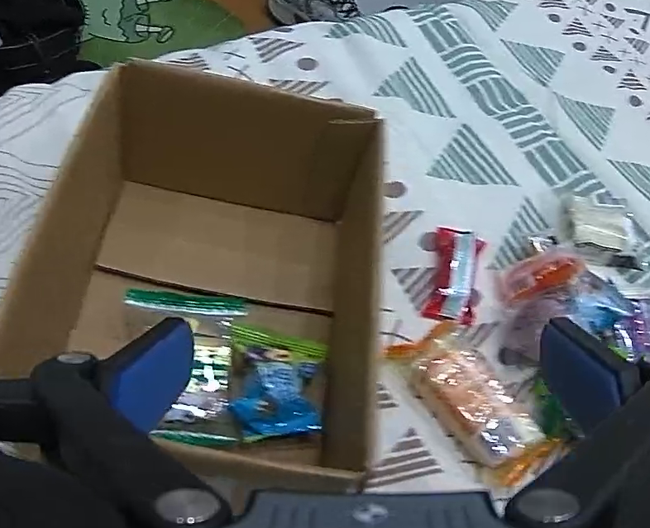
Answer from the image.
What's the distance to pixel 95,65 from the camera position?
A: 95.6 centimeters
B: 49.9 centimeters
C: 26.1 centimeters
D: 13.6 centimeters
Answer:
A
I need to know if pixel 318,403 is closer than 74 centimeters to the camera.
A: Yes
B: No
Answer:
A
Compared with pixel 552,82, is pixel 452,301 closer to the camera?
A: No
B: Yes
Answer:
B
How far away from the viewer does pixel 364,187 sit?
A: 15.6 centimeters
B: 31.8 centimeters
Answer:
B
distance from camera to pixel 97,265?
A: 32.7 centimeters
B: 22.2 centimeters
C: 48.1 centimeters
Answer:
A
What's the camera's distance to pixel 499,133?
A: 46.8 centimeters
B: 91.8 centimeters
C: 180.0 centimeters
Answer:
A
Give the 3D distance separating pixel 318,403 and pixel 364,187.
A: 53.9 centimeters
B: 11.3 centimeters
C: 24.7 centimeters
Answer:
B
